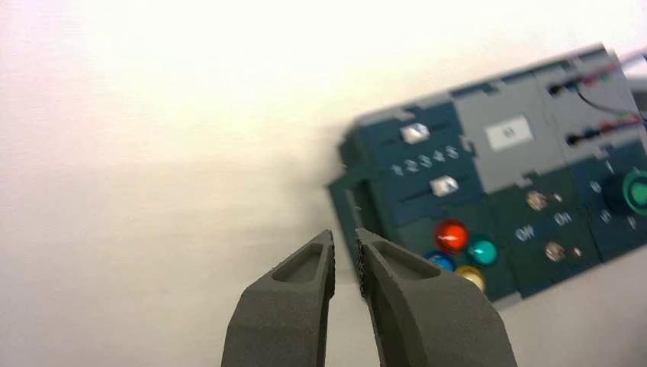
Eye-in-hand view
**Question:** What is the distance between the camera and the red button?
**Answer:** Around 30.8cm.

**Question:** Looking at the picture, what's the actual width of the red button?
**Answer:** Something like 3.1cm.

